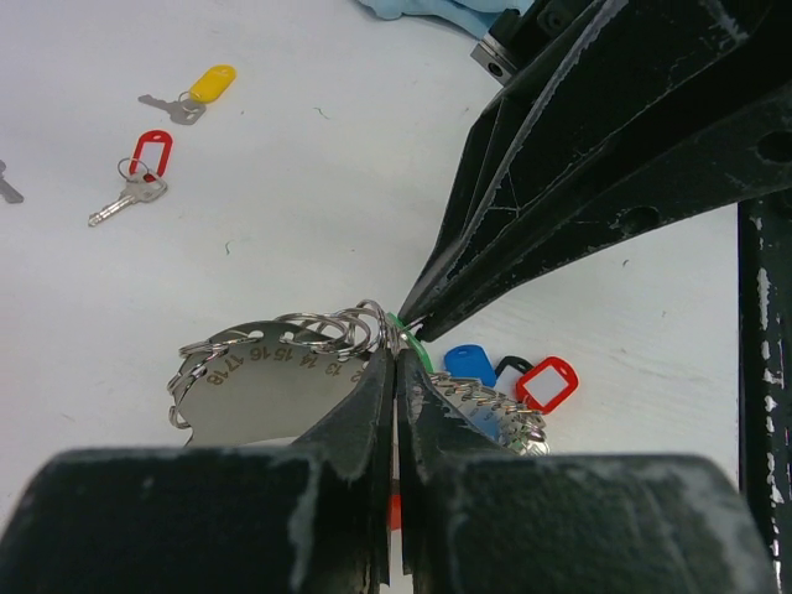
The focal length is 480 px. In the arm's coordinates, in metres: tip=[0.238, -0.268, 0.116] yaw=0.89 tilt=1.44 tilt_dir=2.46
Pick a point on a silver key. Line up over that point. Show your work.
Silver key: at (9, 192)
Going straight down, the gripper lands at: (396, 449)
Gap right in the picture: about -0.250 m
Gap up in the picture: about 0.159 m
Picture right, in the arm's axes = (cos(yaw), sin(yaw)) = (cos(0.89), sin(0.89)) = (0.629, 0.777)
Picture up, in the arm's axes = (-sin(yaw), cos(yaw)) = (-0.777, 0.629)
Move = gap right * picture right + gap up * picture up = -0.250 * (0.629, 0.777) + 0.159 * (-0.777, 0.629) = (-0.281, -0.094) m
New position = tip + move = (0.238, -0.268) + (-0.281, -0.094) = (-0.043, -0.362) m
Length of the move = sqrt((-0.281)^2 + (-0.094)^2) = 0.296 m
Lined up before the move (within 0.02 m)? 0.296 >= 0.02, so no
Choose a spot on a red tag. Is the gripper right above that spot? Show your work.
Red tag: at (548, 384)
Going straight down, the gripper lands at: (396, 449)
Gap right in the picture: about 0.082 m
Gap up in the picture: about 0.034 m
Picture right, in the arm's axes = (cos(yaw), sin(yaw)) = (cos(0.89), sin(0.89)) = (0.629, 0.777)
Picture up, in the arm's axes = (-sin(yaw), cos(yaw)) = (-0.777, 0.629)
Move = gap right * picture right + gap up * picture up = 0.082 * (0.629, 0.777) + 0.034 * (-0.777, 0.629) = (0.025, 0.085) m
New position = tip + move = (0.238, -0.268) + (0.025, 0.085) = (0.263, -0.183) m
Length of the move = sqrt(0.025^2 + 0.085^2) = 0.089 m
Lined up (within 0.02 m)? 0.089 >= 0.02, so no
